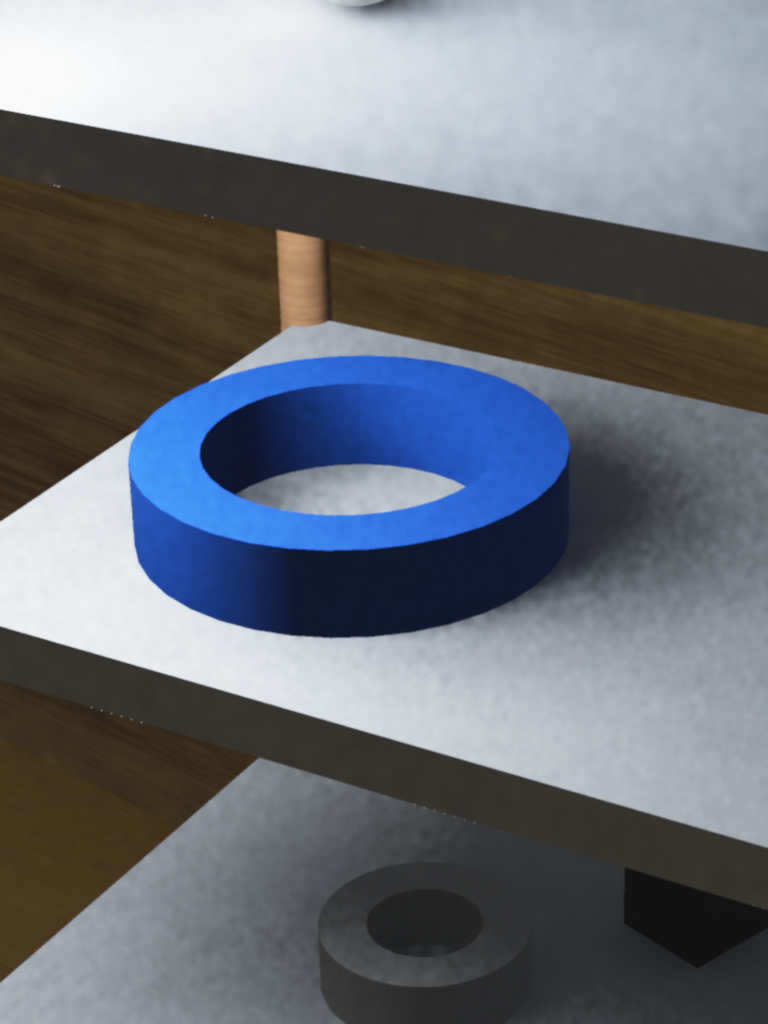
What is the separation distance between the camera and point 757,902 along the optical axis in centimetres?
62.5

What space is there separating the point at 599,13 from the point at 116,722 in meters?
1.13

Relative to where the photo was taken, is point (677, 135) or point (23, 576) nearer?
point (677, 135)

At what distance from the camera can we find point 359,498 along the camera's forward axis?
0.77 m

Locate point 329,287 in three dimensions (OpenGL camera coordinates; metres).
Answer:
(-0.016, 0.067, -0.868)

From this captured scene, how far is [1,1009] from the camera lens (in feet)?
2.62

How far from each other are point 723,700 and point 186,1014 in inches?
7.97

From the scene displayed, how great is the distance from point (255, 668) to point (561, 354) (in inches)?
29.21

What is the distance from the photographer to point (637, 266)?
574 millimetres

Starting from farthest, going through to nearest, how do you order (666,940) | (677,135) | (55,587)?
1. (666,940)
2. (55,587)
3. (677,135)

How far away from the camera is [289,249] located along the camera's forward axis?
85.8 cm

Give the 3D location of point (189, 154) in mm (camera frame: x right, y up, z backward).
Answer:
(-41, 76, -621)

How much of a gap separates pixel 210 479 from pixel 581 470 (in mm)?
109

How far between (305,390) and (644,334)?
2.033 ft

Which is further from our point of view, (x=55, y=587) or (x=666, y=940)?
(x=666, y=940)

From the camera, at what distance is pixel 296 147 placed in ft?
2.02

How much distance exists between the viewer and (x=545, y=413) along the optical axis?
75.5cm

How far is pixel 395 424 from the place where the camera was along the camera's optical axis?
0.78 meters

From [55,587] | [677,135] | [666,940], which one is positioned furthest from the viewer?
[666,940]

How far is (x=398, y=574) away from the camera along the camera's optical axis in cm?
69.5

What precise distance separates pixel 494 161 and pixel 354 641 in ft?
0.47

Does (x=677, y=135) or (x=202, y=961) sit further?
(x=202, y=961)

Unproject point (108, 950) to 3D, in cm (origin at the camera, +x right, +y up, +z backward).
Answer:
(-7.8, -12.3, -82.0)
